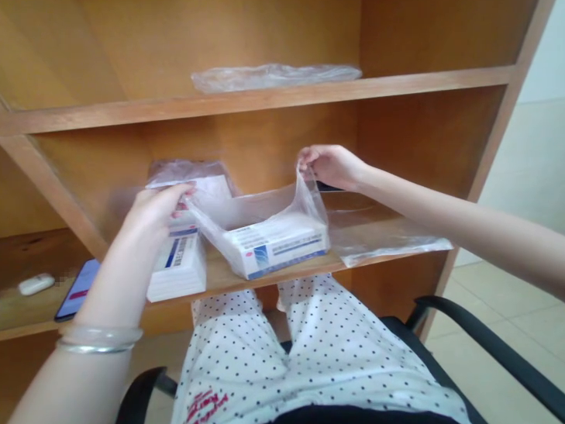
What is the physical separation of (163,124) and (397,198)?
0.52 metres

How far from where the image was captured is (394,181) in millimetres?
298

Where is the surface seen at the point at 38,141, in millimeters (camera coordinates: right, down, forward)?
(-229, -88, 227)

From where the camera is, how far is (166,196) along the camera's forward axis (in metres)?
0.28

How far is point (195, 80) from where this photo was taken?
32.2cm

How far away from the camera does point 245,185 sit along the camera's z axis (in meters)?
0.67

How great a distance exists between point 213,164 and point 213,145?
0.07 metres

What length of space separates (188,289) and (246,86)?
38.0 cm

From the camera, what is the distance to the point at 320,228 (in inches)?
15.82

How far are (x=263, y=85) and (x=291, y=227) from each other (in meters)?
0.27

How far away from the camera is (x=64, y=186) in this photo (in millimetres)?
250

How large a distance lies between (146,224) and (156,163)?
1.174 feet

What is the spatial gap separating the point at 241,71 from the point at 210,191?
28.2cm

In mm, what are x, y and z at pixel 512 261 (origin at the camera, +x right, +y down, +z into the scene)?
(207, 59, 238)

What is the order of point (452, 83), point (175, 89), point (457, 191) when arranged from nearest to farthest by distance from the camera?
point (452, 83)
point (457, 191)
point (175, 89)

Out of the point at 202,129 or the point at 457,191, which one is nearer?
the point at 457,191

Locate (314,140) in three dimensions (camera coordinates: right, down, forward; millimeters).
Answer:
(82, -246, 637)

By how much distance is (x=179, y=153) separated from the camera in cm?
57.6

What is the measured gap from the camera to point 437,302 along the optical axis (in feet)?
1.42

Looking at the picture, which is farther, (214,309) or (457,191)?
(214,309)

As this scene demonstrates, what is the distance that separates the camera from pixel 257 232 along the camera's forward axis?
1.320 ft

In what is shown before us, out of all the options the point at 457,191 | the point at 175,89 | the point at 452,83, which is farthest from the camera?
the point at 175,89
